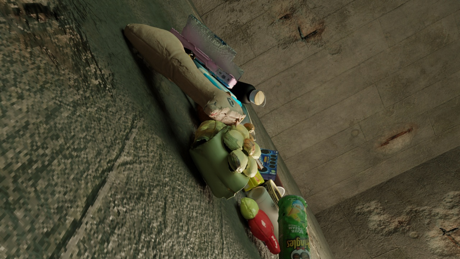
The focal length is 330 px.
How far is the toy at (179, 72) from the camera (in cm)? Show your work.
Endpoints: (136, 23), (231, 124)
Real size ≈ 24.6 cm
Apparent size = √((231 − 136)² + (124 − 23)²) = 139 px
Depth = focal length × real size ÷ apparent size = 330 × 24.6 ÷ 139 = 58.4 cm
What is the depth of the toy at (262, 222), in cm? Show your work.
Endpoints: (245, 197), (275, 254)
Real size ≈ 13.4 cm
Apparent size = √((275 − 245)² + (254 − 197)²) = 64 px
Depth = focal length × real size ÷ apparent size = 330 × 13.4 ÷ 64 = 69.1 cm
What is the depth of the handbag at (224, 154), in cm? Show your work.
Endpoints: (217, 120), (218, 198)
Real size ≈ 14.0 cm
Apparent size = √((218 − 217)² + (198 − 120)²) = 78 px
Depth = focal length × real size ÷ apparent size = 330 × 14.0 ÷ 78 = 59.2 cm
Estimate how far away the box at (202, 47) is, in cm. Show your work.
Endpoints: (171, 28), (233, 86)
Real size ≈ 23.9 cm
Apparent size = √((233 − 171)² + (86 − 28)²) = 85 px
Depth = focal length × real size ÷ apparent size = 330 × 23.9 ÷ 85 = 92.8 cm
